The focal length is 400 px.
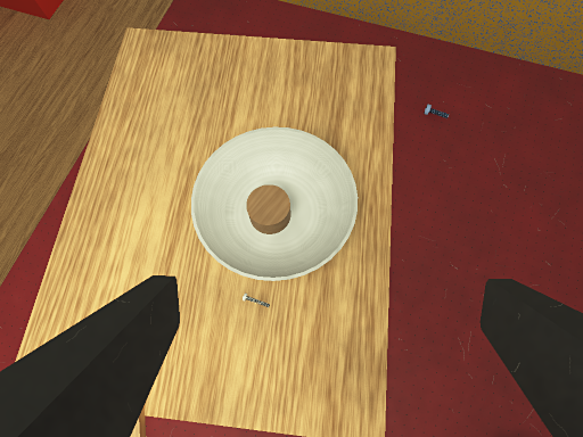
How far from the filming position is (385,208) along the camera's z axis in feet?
1.368

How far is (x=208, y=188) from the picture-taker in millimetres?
400

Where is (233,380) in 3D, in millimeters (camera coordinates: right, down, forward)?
(-52, 147, 362)

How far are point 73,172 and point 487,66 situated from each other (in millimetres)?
496

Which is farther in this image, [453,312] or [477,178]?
[477,178]

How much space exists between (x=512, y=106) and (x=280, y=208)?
300 mm

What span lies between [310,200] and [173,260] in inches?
5.97

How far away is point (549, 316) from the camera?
0.090 meters

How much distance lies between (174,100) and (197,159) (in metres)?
0.086

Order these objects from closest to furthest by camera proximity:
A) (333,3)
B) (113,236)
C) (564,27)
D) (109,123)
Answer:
1. (113,236)
2. (109,123)
3. (564,27)
4. (333,3)

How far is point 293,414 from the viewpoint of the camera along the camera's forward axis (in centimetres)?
35.1

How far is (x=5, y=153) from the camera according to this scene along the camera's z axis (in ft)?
4.527

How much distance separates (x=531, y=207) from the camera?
41.5 cm

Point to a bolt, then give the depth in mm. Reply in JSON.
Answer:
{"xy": [254, 301], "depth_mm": 381}

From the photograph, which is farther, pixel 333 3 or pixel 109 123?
pixel 333 3

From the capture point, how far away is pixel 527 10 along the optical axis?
65.7cm

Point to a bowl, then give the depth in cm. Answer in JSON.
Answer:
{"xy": [308, 190], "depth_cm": 42.1}

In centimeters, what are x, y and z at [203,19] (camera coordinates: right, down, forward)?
(-11.4, -25.6, 51.5)

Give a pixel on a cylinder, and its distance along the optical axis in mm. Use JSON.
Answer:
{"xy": [269, 208], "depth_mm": 386}

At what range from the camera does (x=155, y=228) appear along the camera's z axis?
415mm
